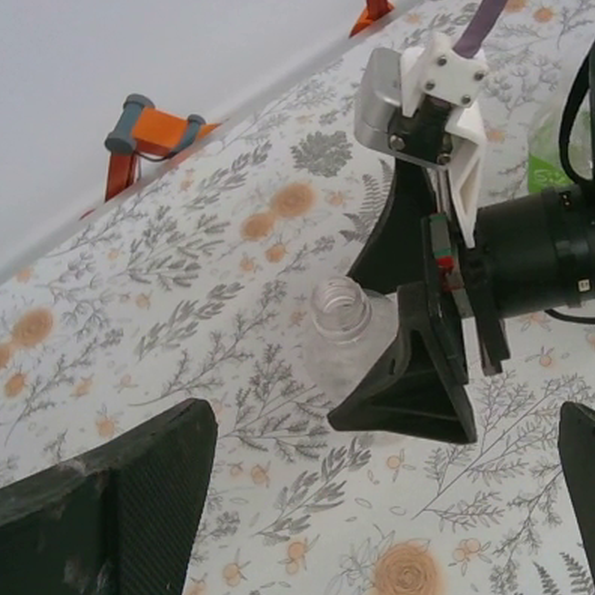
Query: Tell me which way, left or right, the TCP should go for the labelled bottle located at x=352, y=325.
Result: Left, no doubt.
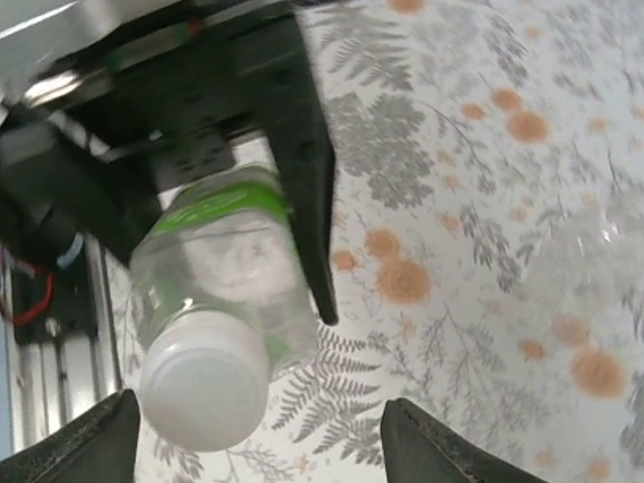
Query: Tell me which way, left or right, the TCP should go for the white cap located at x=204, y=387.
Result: Left, no doubt.
